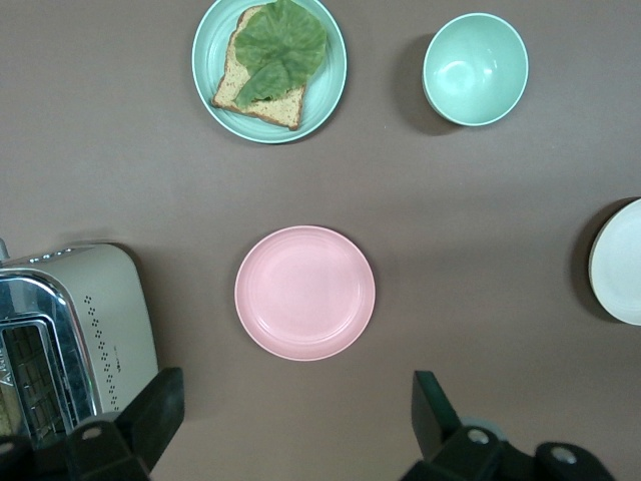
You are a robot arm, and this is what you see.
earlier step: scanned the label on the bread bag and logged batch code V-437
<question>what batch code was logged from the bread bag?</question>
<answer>the batch code logged was V-437.</answer>
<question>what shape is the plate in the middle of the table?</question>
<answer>the plate in the middle is round.</answer>
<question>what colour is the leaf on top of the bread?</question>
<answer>green</answer>
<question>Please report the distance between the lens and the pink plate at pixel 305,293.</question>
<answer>The range from the camera to the pink plate at pixel 305,293 is 57 centimeters.</answer>
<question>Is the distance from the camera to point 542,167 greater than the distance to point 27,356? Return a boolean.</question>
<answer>true</answer>
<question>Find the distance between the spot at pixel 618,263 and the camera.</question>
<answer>The spot at pixel 618,263 appears at a camera distance of 58 centimeters.</answer>
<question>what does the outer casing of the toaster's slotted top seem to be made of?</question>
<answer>shiny metal</answer>
